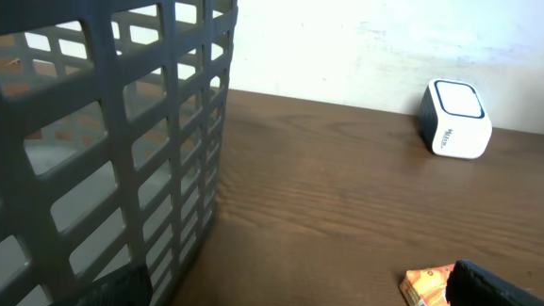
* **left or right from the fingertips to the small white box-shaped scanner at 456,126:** right
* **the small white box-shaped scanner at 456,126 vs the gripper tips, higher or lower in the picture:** higher
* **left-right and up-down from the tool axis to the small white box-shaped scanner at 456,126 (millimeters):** 239 right / 71 down
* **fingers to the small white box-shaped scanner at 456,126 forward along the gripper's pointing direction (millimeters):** 373
